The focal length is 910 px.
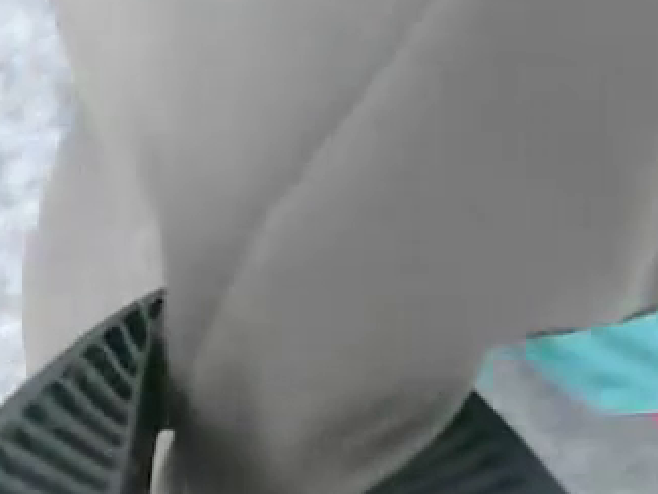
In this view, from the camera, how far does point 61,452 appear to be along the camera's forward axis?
0.10 meters

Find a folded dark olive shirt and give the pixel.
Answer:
(462, 84)

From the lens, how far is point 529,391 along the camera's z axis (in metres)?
0.24

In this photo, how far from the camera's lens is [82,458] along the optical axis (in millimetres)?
97

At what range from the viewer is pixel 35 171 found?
0.786ft

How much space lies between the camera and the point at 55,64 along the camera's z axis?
23.6cm

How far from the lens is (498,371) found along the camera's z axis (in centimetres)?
24.4

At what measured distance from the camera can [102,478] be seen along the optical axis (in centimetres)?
9.5

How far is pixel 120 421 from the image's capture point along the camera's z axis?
10.4 centimetres

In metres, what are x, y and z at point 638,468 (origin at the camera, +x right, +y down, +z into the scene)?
(0.080, 0.057, 0.246)
